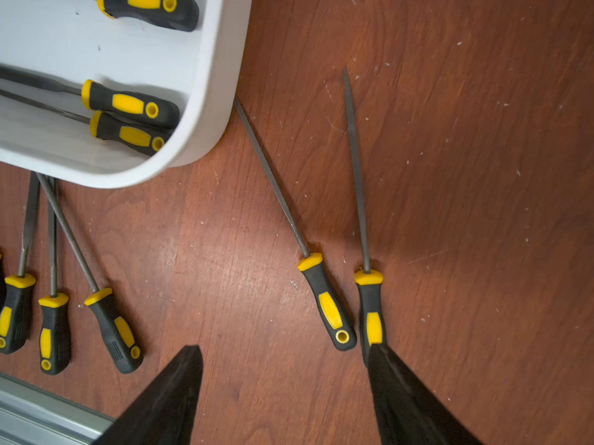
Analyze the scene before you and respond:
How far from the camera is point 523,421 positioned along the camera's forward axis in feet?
0.578

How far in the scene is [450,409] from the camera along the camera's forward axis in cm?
17.8

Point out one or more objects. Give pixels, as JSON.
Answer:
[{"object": "storage box", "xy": [212, 96]}]

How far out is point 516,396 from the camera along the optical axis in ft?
0.569

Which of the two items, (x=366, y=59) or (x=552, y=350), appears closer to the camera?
(x=366, y=59)

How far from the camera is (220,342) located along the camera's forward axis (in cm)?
18.6

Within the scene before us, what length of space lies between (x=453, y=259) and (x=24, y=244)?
0.305 metres

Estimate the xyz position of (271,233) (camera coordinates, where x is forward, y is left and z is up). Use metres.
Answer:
(0.168, 0.018, -0.007)

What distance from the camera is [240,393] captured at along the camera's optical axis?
0.192m

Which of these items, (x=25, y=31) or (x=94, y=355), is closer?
(x=25, y=31)

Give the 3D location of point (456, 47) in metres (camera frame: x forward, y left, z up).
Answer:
(0.140, -0.088, 0.091)

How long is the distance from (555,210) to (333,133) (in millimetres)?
137

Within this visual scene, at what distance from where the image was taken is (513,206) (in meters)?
0.153

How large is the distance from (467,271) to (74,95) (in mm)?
275

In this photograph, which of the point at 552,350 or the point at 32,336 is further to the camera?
the point at 32,336

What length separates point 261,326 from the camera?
18.0cm

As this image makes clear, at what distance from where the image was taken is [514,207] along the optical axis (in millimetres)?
153

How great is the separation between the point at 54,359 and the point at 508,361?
32.7 cm
